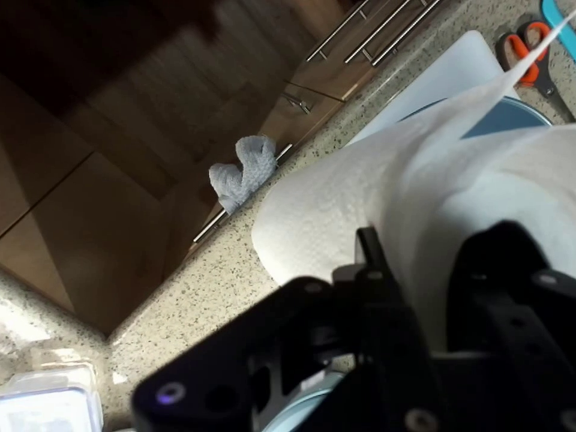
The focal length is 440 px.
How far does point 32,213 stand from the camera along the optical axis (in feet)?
2.490

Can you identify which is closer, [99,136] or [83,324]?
[83,324]

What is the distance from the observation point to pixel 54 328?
58.3 cm

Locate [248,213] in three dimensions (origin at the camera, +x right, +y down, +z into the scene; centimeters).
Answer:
(-5.0, -0.3, 57.6)

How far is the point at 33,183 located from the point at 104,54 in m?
0.541

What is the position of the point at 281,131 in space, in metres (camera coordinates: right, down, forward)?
(-0.011, -0.162, 0.846)

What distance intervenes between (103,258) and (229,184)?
1.066ft

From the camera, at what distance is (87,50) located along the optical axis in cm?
121.0

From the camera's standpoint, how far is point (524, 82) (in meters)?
0.564

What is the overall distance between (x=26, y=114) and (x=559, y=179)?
117.2 cm

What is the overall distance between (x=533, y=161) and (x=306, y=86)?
2.756 feet

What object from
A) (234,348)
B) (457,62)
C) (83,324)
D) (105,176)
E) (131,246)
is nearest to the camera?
(234,348)

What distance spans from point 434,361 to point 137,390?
0.197 feet

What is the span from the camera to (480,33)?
1.778 ft

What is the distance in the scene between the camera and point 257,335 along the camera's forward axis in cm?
10.1

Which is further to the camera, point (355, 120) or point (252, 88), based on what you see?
point (252, 88)

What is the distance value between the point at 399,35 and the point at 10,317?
2.071ft

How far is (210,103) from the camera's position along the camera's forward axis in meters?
1.319

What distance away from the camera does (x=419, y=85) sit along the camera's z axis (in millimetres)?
549

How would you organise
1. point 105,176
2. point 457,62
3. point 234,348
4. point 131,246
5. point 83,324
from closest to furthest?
point 234,348, point 457,62, point 83,324, point 131,246, point 105,176

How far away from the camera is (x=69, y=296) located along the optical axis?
663 millimetres

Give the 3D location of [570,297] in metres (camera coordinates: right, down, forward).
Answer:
(0.074, 0.021, 0.110)

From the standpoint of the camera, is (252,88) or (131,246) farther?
(252,88)
